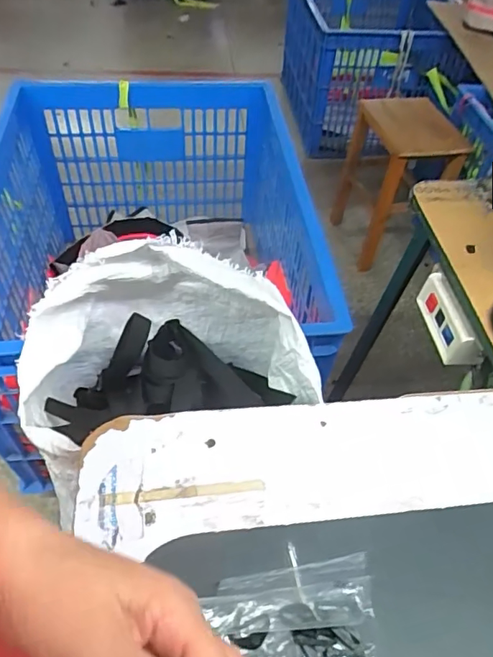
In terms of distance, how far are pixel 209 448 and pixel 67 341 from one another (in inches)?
9.77

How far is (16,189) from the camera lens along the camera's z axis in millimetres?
1052

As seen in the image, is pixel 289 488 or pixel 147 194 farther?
pixel 147 194

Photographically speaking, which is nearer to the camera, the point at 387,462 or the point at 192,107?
the point at 387,462

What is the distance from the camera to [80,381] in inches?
28.96

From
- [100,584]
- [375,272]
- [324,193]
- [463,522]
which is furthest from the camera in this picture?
[324,193]

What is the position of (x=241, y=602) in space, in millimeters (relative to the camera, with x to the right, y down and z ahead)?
(-3, 194, 356)

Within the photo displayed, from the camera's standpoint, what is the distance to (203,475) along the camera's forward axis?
0.425 m

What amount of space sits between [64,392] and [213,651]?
558 millimetres

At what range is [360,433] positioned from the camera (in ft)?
1.511

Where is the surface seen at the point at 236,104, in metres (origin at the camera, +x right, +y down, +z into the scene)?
(-0.025, -0.545, 1.229)

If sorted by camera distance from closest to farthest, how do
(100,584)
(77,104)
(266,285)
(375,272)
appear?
(100,584) → (266,285) → (77,104) → (375,272)

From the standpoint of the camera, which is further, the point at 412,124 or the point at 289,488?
the point at 412,124

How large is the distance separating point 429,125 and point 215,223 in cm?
73.7

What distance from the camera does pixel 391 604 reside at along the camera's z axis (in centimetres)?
37.7

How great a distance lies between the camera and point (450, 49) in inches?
73.19

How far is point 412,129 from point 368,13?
130.9cm

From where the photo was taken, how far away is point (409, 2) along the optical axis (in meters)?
2.393

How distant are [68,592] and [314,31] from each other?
2.190 meters

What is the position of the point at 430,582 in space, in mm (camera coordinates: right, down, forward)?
(141, 195, 388)

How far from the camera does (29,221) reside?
44.38 inches

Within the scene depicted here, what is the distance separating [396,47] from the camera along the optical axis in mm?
1845

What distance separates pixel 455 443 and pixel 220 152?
1067mm
